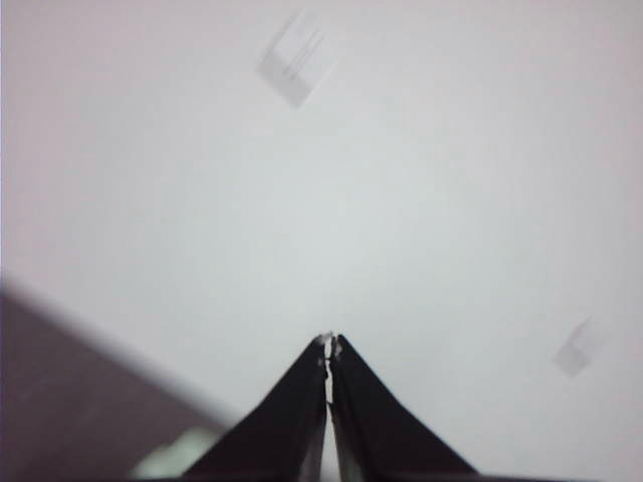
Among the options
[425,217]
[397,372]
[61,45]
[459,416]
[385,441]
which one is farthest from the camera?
[459,416]

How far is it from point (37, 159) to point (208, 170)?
0.751 ft

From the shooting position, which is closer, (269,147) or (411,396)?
(269,147)

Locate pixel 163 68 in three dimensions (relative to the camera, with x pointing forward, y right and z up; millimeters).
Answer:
(650, -235, 245)

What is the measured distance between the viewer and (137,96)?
25.64 inches

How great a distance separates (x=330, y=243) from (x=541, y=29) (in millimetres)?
476

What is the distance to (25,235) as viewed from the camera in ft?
2.115

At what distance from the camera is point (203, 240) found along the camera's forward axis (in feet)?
2.348

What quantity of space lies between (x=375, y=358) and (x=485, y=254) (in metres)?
0.278

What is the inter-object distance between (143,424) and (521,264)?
664 millimetres

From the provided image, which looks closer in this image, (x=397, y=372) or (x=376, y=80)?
(x=376, y=80)

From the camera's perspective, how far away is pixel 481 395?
932mm

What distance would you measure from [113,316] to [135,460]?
262mm

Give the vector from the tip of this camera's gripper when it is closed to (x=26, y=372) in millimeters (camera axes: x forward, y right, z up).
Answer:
(379, -333, -114)

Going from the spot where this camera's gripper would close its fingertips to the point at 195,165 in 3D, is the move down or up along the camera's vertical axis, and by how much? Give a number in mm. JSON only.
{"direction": "up", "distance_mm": 145}

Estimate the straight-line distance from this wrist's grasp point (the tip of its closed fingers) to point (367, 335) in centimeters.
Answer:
72.7

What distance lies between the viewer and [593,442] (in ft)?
3.296

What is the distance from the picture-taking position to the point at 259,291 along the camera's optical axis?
0.761 metres

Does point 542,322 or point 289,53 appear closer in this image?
point 289,53

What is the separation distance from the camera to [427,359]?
0.878m

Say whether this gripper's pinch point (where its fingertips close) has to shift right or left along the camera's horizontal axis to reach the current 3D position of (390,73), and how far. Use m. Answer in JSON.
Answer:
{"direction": "right", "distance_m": 0.093}

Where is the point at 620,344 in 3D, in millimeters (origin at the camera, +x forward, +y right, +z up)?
(928, 590, -210)

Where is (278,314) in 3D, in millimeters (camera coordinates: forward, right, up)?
(780, -86, -126)

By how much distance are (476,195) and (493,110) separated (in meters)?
0.139

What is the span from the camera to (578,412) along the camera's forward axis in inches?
38.40

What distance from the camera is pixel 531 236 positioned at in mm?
815

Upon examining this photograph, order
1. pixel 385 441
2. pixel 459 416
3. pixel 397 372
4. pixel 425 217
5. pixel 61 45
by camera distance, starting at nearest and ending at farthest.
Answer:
pixel 385 441 < pixel 61 45 < pixel 425 217 < pixel 397 372 < pixel 459 416
